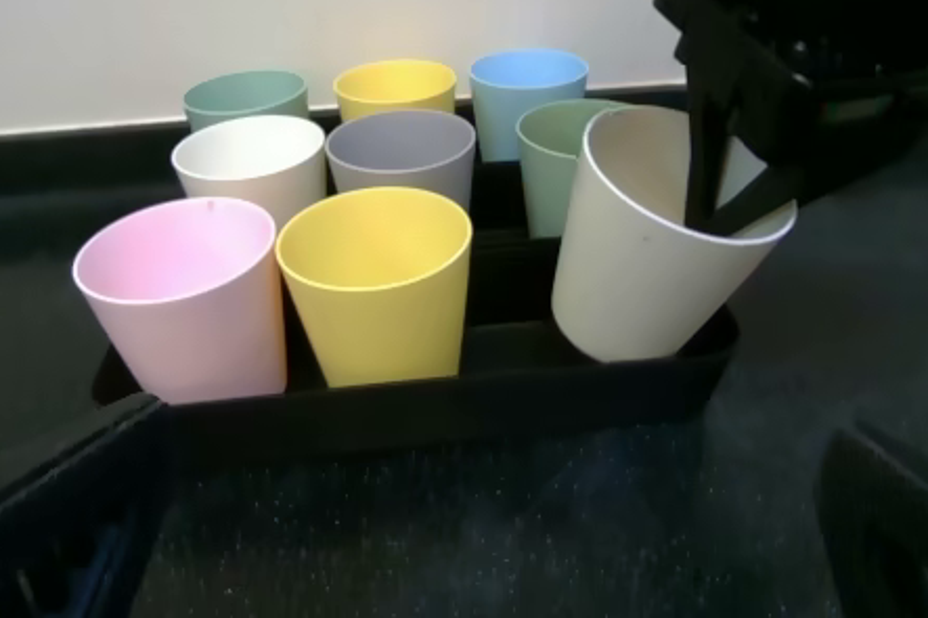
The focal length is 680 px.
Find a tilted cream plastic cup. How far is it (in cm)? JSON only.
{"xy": [646, 273], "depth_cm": 24.2}
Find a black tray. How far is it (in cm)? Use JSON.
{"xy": [432, 403], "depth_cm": 26.4}
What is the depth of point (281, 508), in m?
0.259
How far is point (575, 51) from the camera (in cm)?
47.2
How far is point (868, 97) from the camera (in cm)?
17.7
